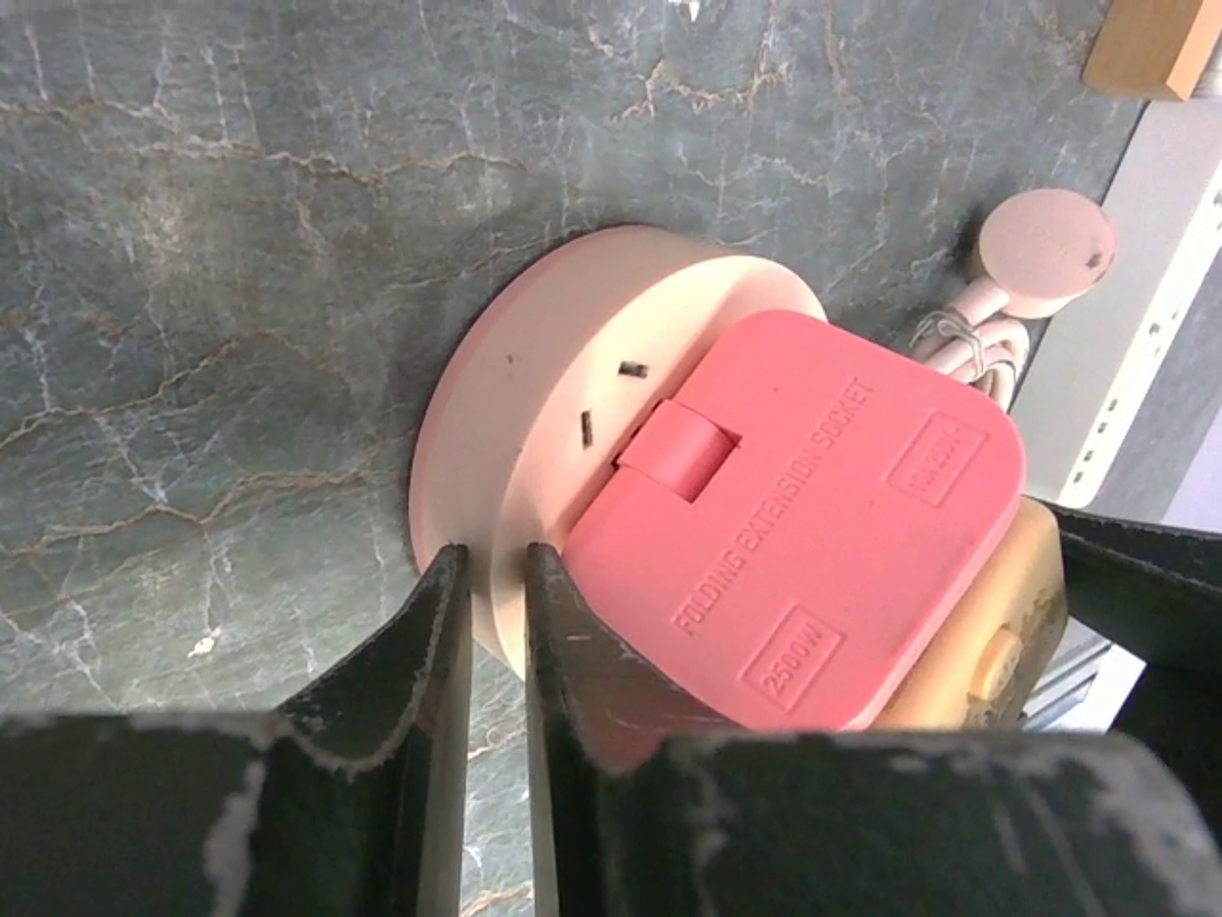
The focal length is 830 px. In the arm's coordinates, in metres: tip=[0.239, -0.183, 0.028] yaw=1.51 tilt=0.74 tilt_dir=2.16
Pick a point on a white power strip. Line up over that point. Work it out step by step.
White power strip: at (1198, 151)
Spot straight below the gripper: (426, 512)
Error right in the picture ≈ 0.313 m
Error up in the picture ≈ 0.049 m
Picture right, in the arm's axes = (cos(yaw), sin(yaw)) = (cos(1.51), sin(1.51)) = (0.061, 0.998)
Picture up, in the arm's axes = (-sin(yaw), cos(yaw)) = (-0.998, 0.061)
Move = error right * picture right + error up * picture up = 0.313 * (0.061, 0.998) + 0.049 * (-0.998, 0.061) = (-0.030, 0.315) m
Goal = tip + move = (0.239, -0.183) + (-0.030, 0.315) = (0.209, 0.132) m
Length of the move = sqrt((-0.030)^2 + 0.315^2) = 0.316 m
Lined up already (within 0.02 m)? 0.316 >= 0.02, so no
